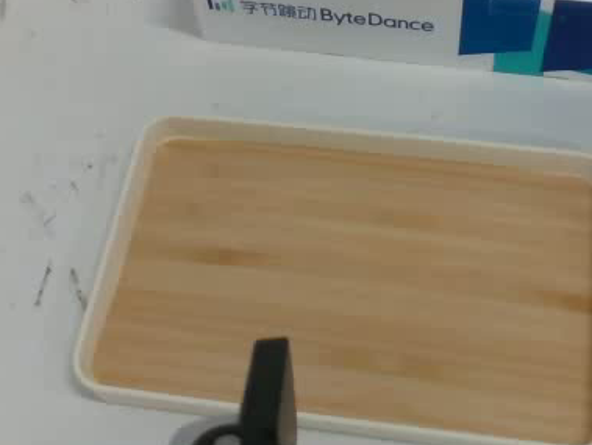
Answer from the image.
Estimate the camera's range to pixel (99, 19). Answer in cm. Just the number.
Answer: 68.9
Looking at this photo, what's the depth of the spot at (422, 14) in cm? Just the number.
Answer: 60.3
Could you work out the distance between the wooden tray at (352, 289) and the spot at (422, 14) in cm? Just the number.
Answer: 18.4
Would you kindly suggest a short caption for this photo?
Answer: An empty wooden tray on a table
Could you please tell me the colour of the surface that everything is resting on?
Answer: White
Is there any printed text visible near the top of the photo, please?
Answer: Yes, there is
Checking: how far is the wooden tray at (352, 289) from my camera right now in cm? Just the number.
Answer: 56.0
